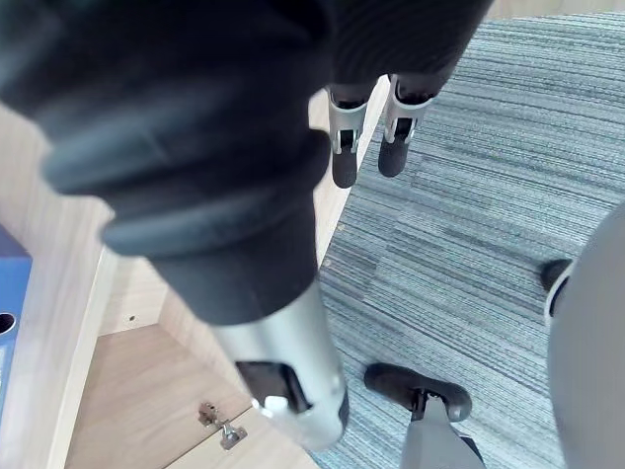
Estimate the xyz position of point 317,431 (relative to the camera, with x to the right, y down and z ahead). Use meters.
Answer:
(0.001, 0.055, 0.080)

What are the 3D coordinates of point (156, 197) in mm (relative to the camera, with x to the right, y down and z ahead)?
(-27, -6, 50)

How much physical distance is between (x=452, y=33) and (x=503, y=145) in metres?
0.55

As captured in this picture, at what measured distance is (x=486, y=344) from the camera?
518 millimetres

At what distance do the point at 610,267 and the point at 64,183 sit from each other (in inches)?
7.70

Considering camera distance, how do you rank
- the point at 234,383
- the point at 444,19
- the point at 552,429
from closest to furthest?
1. the point at 444,19
2. the point at 552,429
3. the point at 234,383

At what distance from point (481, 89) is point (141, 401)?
0.83 m

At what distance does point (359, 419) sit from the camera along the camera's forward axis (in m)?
0.60

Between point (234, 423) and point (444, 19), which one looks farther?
point (234, 423)

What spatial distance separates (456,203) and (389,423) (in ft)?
1.45

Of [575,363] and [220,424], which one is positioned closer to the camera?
[575,363]

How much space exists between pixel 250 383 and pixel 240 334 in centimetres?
1.6

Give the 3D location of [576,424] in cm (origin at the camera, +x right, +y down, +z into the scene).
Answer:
(12.1, 8.7, 13.4)

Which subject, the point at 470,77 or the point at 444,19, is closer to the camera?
the point at 444,19

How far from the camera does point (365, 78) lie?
0.288 ft

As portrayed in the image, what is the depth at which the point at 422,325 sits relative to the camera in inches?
22.18

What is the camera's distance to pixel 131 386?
0.54 m

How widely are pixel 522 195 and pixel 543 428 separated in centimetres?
38.3

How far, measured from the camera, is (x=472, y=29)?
80 mm

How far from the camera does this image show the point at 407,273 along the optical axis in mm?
581

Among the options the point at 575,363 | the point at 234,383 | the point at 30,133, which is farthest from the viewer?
the point at 234,383

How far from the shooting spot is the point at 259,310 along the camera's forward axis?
0.06 metres

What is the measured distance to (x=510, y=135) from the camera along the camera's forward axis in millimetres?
529
